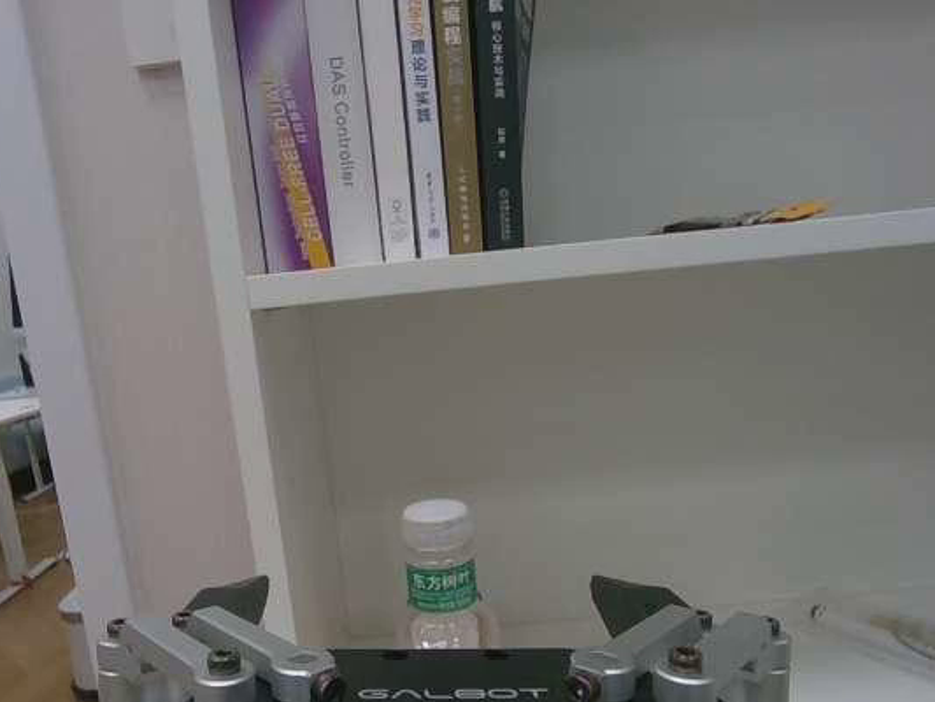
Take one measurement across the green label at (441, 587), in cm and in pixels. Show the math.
True size ≈ 3.9 cm
Edge pixels: (410, 590), (476, 584)
Size in pixels = √((476 − 410)² + (590 − 584)²) = 66 px
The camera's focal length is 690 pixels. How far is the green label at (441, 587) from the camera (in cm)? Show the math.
Distance = focal length × true size / size in pixels = 690 × 3.9 / 66 = 40.8 cm
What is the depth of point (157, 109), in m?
0.590
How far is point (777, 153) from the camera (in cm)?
58.3
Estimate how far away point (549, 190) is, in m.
0.592
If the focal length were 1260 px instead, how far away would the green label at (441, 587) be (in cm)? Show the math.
Distance = focal length × true size / size in pixels = 1260 × 3.9 / 66 = 74.5 cm
